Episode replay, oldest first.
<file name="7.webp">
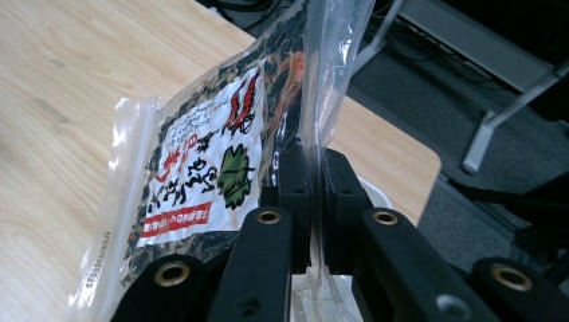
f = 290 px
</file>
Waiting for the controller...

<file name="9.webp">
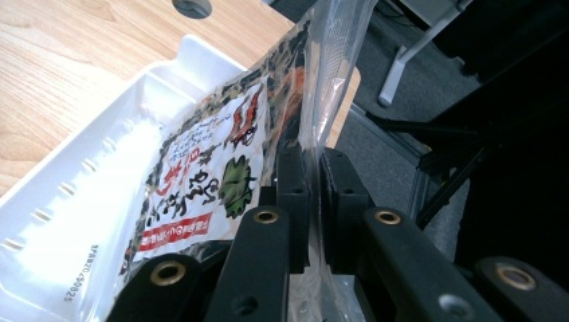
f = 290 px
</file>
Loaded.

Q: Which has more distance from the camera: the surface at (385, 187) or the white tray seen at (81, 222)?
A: My answer is the surface at (385, 187).
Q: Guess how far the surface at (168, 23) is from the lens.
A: Maybe 34.9 cm.
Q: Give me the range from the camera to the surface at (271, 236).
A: 6.6 cm or so.
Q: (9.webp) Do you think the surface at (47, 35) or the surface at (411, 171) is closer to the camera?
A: The surface at (47, 35) is closer.
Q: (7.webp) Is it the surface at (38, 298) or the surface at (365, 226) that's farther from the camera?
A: It's the surface at (38, 298).
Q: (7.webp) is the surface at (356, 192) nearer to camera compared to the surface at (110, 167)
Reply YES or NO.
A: YES
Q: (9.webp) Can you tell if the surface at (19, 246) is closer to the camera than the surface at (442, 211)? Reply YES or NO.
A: YES
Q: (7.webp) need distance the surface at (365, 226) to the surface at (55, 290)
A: roughly 35.4 cm
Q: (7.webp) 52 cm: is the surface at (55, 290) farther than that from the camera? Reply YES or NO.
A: NO
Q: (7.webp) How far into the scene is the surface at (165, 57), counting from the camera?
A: Roughly 48.2 cm.
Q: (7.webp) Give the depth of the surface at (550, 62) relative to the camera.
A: 117.3 cm.
